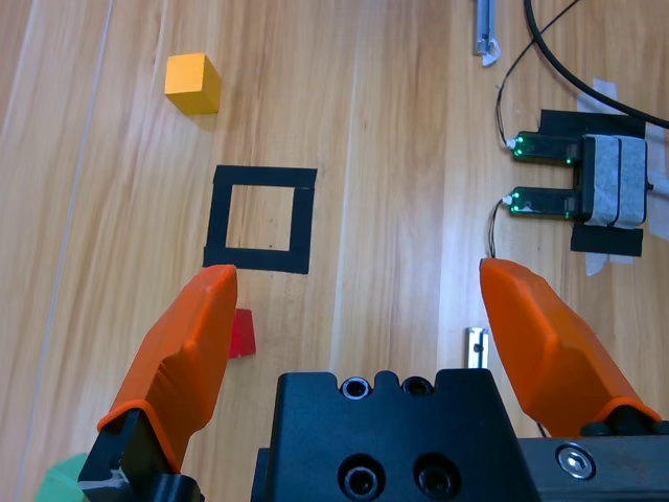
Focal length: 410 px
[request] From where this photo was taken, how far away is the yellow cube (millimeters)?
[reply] Approximately 386 mm
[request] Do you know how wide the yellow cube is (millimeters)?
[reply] Approximately 53 mm
